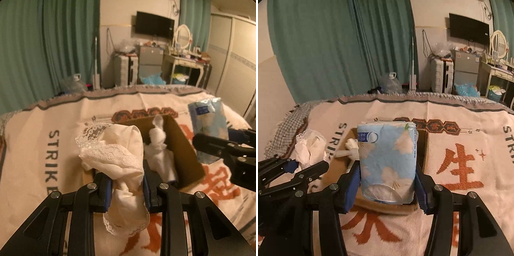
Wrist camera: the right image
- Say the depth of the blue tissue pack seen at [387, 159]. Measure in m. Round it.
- 0.10 m
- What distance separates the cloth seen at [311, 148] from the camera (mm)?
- 152 mm
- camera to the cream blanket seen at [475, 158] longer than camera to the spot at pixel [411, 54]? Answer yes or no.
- No
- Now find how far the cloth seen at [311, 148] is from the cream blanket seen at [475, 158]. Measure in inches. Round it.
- 17 in
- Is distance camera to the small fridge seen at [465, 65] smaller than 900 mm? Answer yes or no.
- No
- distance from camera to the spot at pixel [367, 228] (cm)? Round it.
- 23 cm
